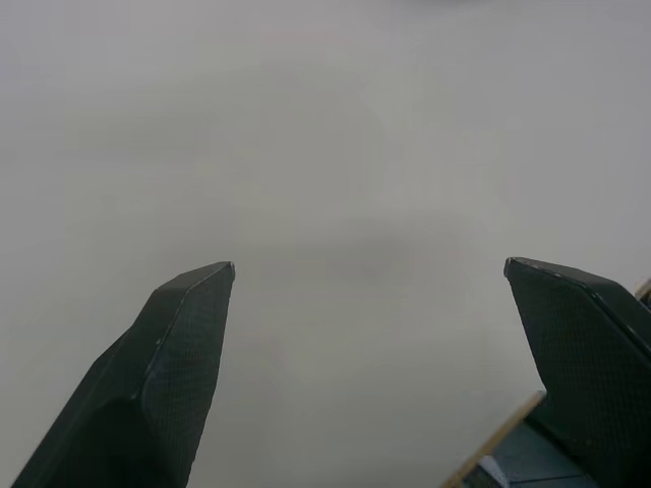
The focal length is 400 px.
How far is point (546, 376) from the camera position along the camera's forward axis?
80mm

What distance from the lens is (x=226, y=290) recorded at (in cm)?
9.5

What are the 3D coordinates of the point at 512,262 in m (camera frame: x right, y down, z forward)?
(0.044, 0.004, 0.094)

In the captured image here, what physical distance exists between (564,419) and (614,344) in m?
0.018

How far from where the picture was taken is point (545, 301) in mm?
81

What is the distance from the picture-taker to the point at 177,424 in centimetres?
6.5

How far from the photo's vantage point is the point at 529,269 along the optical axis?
8.7 centimetres

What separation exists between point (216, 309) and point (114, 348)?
2.6cm

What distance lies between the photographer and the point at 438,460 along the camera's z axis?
0.322 feet

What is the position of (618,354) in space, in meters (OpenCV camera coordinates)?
(0.047, 0.017, 0.063)

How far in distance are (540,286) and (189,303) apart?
0.070 meters

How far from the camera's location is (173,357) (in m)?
0.065

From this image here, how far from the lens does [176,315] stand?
67mm

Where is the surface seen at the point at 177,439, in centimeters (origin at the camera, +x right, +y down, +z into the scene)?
(-2.4, 3.2, 6.5)

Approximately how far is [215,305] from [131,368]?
0.029m

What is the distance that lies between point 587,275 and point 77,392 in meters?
0.089

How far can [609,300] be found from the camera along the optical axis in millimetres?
67
